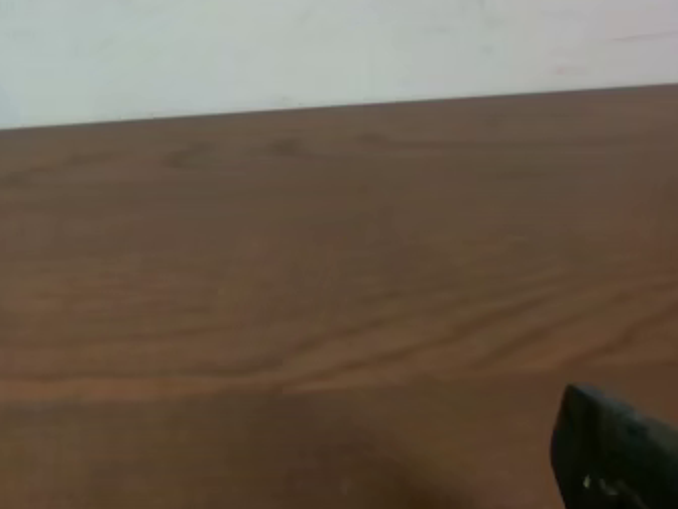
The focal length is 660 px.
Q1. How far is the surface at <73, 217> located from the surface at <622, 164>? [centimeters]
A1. About 41.9 centimeters apart.

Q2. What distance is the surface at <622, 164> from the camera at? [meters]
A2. 0.549 meters, roughly.

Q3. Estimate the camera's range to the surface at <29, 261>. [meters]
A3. It's 0.399 meters away.

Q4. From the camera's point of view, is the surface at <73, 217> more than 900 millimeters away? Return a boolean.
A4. False

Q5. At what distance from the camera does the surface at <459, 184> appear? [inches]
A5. 20.1 inches.

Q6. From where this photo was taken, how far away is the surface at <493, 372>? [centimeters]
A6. 35.0 centimeters, roughly.

